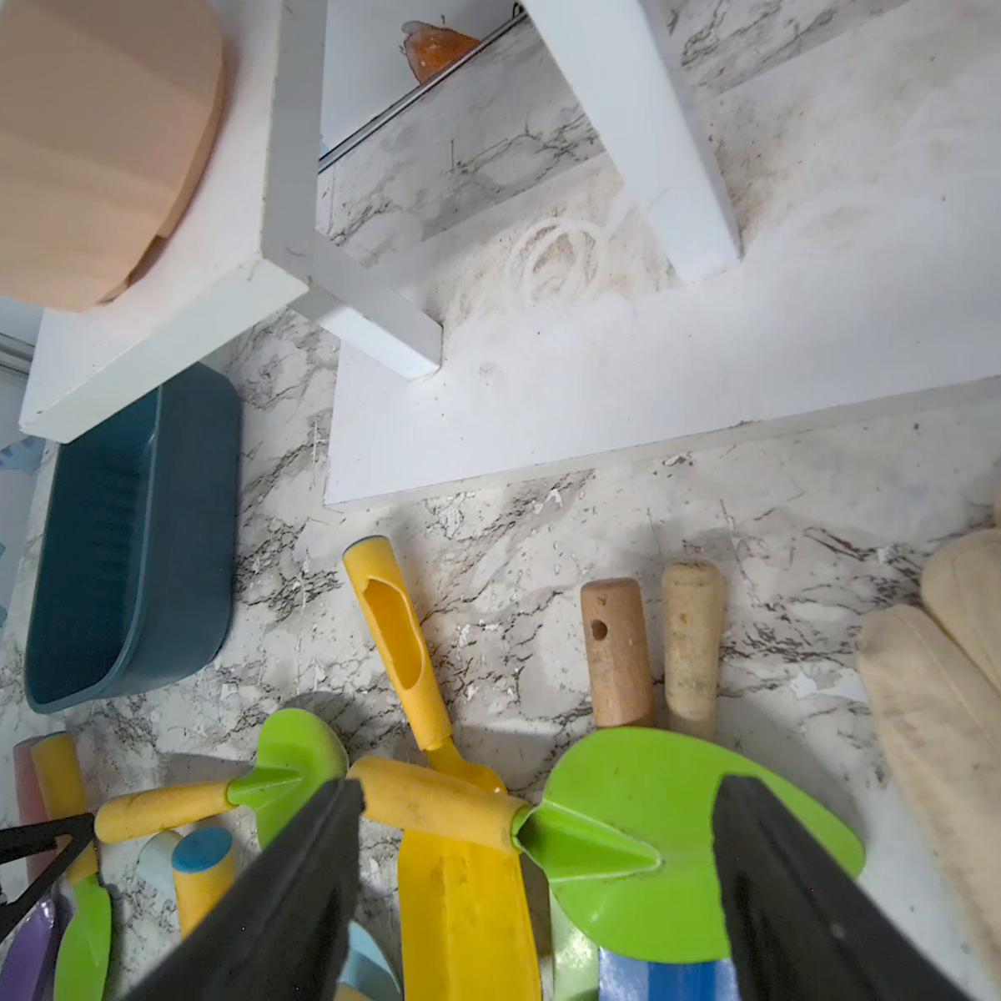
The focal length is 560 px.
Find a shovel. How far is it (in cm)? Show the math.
Position in the image: (616, 836)
Edge pixels: (559, 904), (655, 731)
Size in the image = sqrt((655 - 559)^2 + (904 - 731)^2) = 198 px
Real size: about 6.8 cm
Depth = focal length * real size / size in the image = 560 * 6.8 / 198 = 19.2 cm
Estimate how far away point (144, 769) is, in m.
0.407
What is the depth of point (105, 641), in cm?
43.6
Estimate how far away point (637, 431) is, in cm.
23.9
